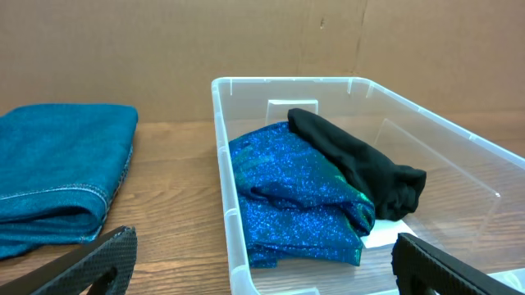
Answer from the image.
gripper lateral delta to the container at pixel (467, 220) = 9.4 inches right
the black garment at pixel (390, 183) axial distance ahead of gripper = 7.3 inches
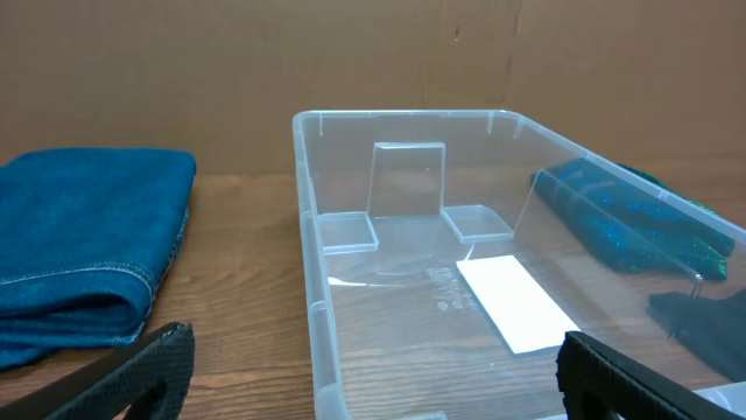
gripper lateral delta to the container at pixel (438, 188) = 3.2 inches right
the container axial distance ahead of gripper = 14.9 inches
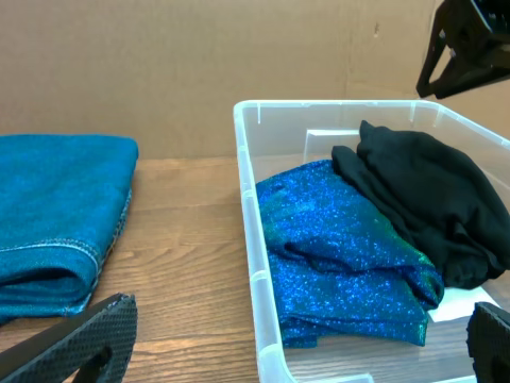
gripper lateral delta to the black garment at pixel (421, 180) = 4.8 inches right
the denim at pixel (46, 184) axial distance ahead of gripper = 10.9 inches
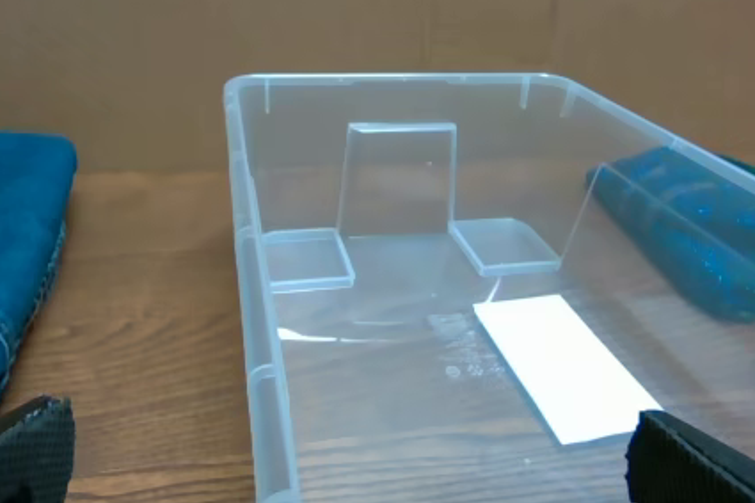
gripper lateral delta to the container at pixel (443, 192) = 3.1 inches right
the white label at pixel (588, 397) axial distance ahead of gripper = 7.5 inches
